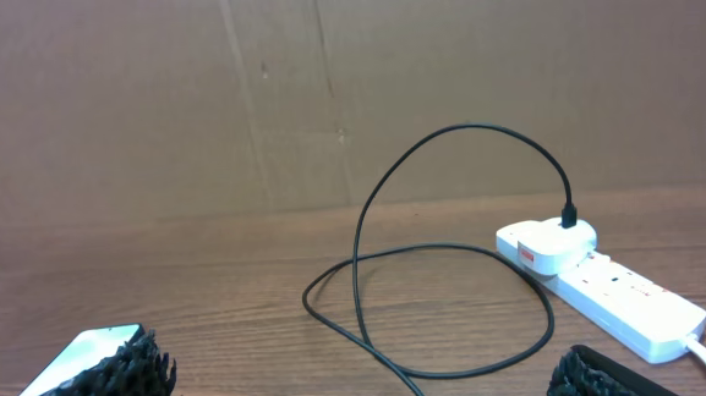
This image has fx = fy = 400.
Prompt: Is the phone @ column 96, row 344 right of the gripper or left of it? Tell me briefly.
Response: Left for the phone @ column 96, row 344.

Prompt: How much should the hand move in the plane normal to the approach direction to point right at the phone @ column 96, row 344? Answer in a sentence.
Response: Move the gripper 290 millimeters to the left and 220 millimeters down.

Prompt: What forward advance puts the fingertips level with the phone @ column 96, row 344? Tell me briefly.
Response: Still 246 millimeters.

